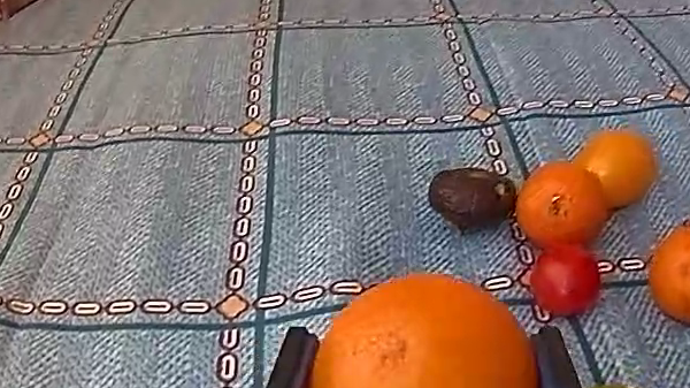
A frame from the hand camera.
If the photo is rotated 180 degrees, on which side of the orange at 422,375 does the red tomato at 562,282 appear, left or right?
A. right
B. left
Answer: B
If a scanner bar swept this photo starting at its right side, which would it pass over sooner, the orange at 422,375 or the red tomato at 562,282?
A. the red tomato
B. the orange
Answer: A
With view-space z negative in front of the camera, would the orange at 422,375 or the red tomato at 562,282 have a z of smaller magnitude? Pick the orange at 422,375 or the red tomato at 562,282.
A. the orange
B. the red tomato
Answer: A
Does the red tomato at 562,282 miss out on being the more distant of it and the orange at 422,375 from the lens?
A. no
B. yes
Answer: A
